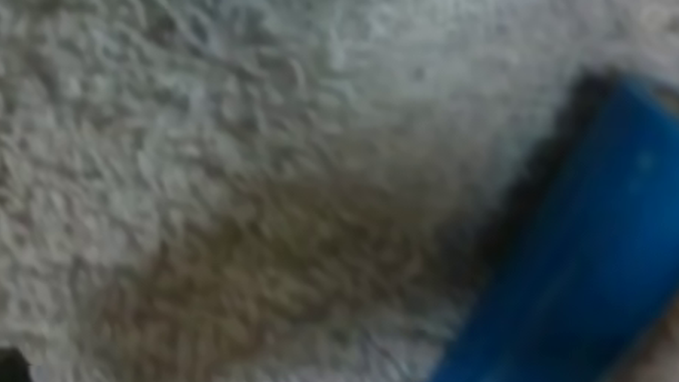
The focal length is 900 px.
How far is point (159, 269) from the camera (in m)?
0.115
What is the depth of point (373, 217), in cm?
11.2
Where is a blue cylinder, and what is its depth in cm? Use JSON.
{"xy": [655, 177], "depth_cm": 9.3}
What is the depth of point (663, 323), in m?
0.117
